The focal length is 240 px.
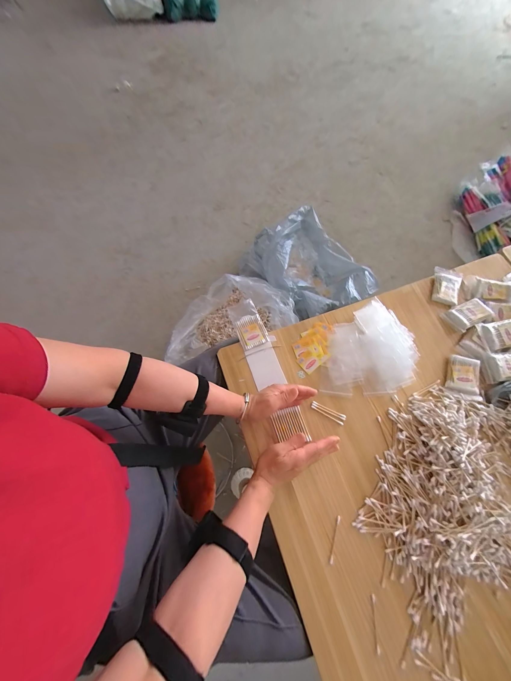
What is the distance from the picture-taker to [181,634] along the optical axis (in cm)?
23.5

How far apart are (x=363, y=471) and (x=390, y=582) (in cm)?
15.8

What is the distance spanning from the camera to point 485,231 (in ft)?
3.96

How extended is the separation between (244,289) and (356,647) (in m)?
0.90

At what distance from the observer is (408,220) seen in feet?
4.37

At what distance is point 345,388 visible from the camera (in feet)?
1.59

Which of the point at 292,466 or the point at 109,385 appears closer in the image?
the point at 109,385

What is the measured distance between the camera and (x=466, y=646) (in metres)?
0.35

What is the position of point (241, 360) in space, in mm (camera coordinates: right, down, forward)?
(-30, 43, 515)

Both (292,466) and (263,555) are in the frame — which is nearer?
(292,466)

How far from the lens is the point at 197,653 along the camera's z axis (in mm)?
226

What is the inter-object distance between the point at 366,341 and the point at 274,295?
442 millimetres

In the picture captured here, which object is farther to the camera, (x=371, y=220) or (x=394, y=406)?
(x=371, y=220)

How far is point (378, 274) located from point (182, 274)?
3.617 feet

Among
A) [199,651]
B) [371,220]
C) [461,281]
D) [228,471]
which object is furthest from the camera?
[371,220]

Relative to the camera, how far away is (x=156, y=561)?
1.128 feet

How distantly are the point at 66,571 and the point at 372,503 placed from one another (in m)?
0.43

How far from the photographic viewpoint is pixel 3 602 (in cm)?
14.8

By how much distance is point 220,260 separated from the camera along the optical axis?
4.358 feet

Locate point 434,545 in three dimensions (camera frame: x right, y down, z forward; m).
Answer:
(0.287, 0.329, 0.380)

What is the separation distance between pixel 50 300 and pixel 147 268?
24.17 inches

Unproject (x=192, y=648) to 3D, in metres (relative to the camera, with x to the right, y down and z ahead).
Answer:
(-0.061, 0.297, 0.227)

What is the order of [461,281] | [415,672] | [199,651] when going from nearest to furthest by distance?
[199,651], [415,672], [461,281]
